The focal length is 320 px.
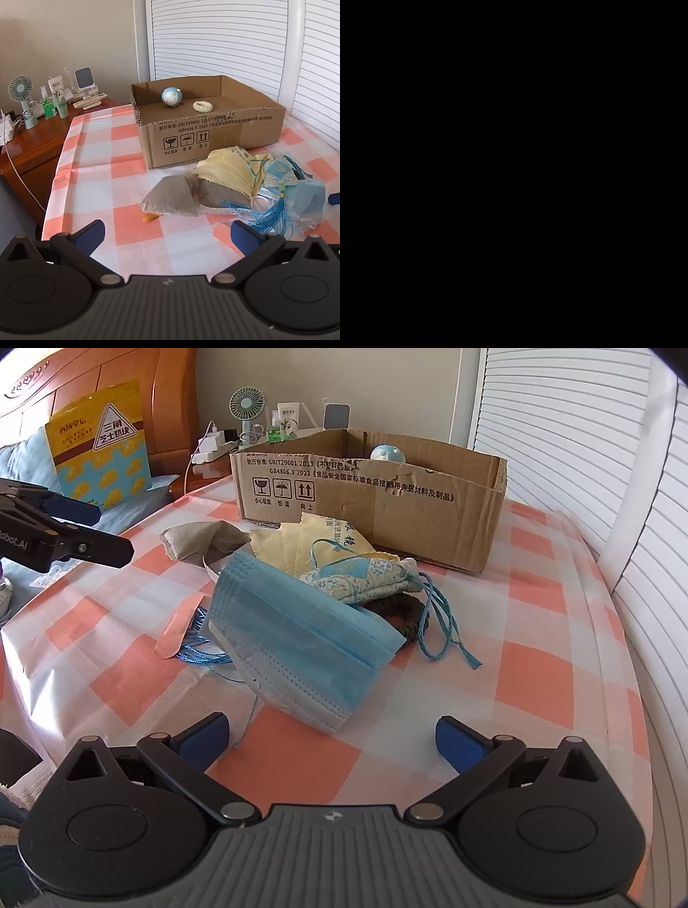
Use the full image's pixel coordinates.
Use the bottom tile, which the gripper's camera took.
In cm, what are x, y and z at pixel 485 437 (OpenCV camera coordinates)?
(42.7, -58.4, 70.1)

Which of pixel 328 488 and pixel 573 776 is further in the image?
pixel 328 488

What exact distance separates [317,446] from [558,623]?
365mm

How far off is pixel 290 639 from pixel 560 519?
0.481m

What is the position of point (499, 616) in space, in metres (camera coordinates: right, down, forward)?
(0.119, -0.020, 0.211)

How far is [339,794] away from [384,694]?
60mm

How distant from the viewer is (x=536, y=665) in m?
0.177

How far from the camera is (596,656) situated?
18.2 centimetres

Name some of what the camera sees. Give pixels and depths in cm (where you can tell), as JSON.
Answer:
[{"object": "cardboard box", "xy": [378, 486], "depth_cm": 22.6}, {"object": "blue face mask", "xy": [300, 636], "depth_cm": 13.5}, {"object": "dark hair tie", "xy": [405, 615]}, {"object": "yellow snack bag", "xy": [101, 447], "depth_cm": 48.5}]

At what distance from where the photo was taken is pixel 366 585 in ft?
0.573

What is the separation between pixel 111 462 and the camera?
0.530 m

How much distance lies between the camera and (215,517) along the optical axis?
0.327m

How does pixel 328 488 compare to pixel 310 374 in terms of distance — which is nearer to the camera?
pixel 328 488

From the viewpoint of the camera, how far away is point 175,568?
25.3 centimetres

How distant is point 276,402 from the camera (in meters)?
0.790

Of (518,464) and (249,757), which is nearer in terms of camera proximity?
(249,757)

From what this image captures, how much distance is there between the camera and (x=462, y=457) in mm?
369

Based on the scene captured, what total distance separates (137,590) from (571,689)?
33.3cm
